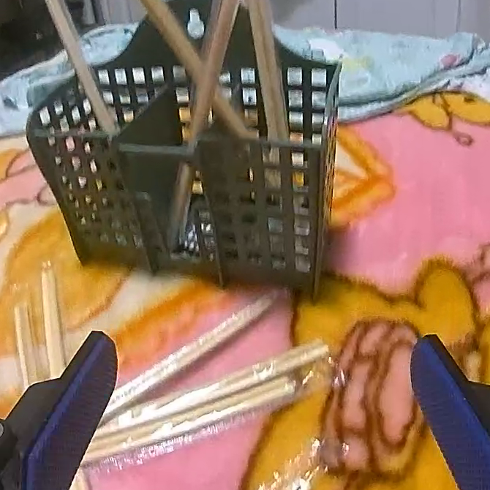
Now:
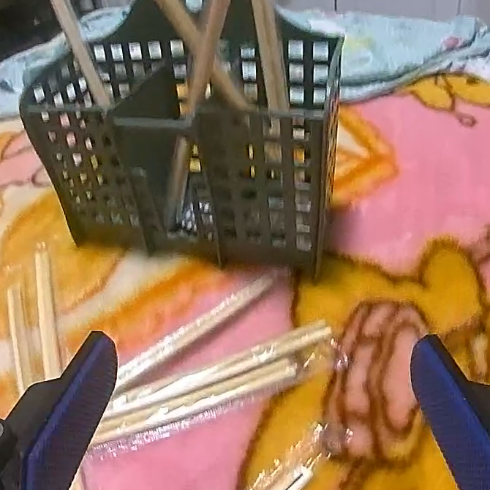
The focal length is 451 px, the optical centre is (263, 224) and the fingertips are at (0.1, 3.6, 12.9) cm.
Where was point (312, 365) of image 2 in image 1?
[310, 382]
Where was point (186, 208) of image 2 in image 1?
[189, 230]
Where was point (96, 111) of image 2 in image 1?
[101, 137]
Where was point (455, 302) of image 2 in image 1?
[450, 321]
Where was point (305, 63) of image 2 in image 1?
[304, 90]
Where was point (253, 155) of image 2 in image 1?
[253, 179]
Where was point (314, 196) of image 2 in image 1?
[313, 220]
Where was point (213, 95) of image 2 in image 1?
[215, 122]
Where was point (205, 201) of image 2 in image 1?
[206, 223]
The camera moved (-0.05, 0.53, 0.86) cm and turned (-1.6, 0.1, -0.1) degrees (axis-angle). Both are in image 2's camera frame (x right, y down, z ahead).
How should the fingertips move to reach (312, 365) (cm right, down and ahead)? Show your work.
Match in image 1: (310, 382)
Lens distortion: small
Without the rotation = (310, 382) rotated by (1.6, -0.1, 0.1) degrees = (309, 368)
Shift in x = 309 - 312 = -3 px, too small to triangulate
Estimated depth ~ 21.7 cm
Right of the camera ~ 2.5 cm
Down from the camera ~ 7.0 cm
From the fingertips = (right, down, depth) - fingertips = (2.5, 7.0, 21.7) - (0.1, 3.6, 12.9) = (2.4, 3.4, 8.8) cm
Would the fingertips close on that exact spot? no
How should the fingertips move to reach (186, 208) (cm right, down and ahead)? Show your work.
Match in image 1: (189, 230)
Lens distortion: small
Without the rotation = (189, 230) rotated by (1.6, -0.1, 0.1) degrees = (188, 217)
Shift in y = 217 - 208 = 9 px, too small to triangulate
Estimated depth ~ 27.3 cm
Right of the camera = (x - centre x) * depth / focal length = (186 - 263) * 27.3 / 451 = -4.7 cm
Down from the camera = (y - centre y) * depth / focal length = (208 - 224) * 27.3 / 451 = -1.0 cm
From the fingertips = (right, down, depth) - fingertips = (-4.7, -1.0, 27.3) - (0.1, 3.6, 12.9) = (-4.8, -4.6, 14.4) cm
Would the fingertips close on that exact spot? no
